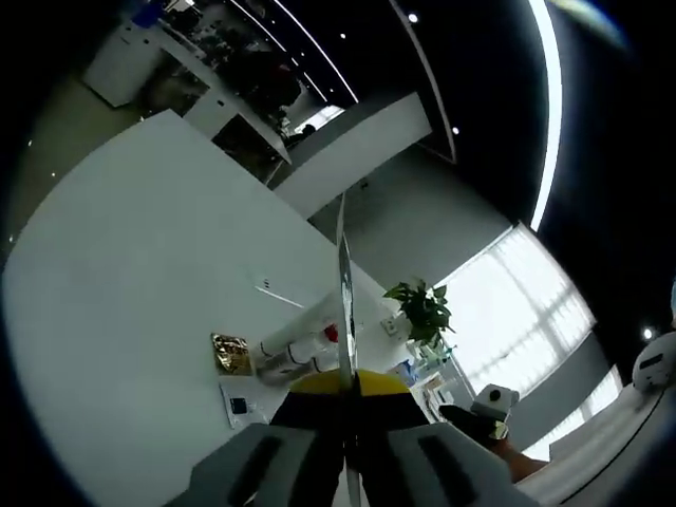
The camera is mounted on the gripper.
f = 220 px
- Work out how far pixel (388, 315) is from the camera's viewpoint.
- 53.3 inches
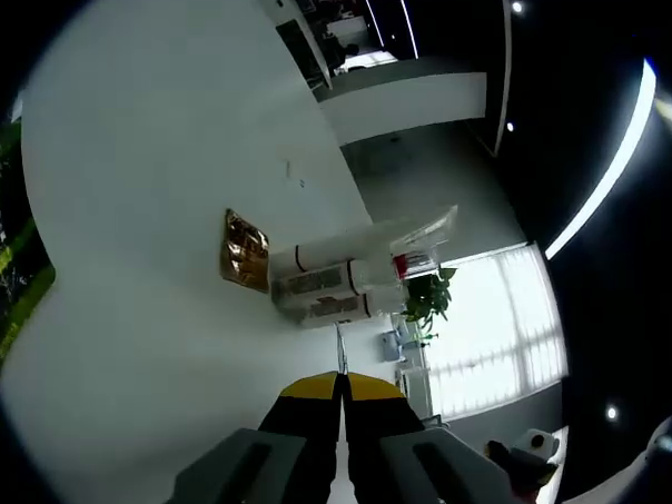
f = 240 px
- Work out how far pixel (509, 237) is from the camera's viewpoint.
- 87.5 inches
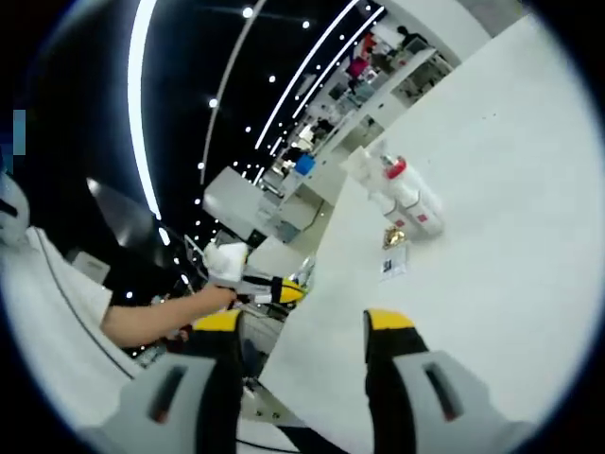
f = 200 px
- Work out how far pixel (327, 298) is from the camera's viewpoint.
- 18.1 inches
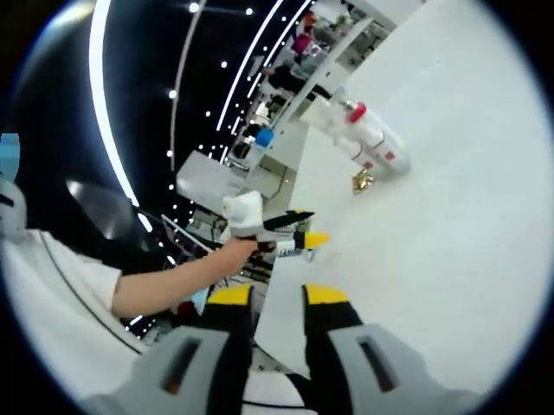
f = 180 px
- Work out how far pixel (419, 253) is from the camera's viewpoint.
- 6.9 inches
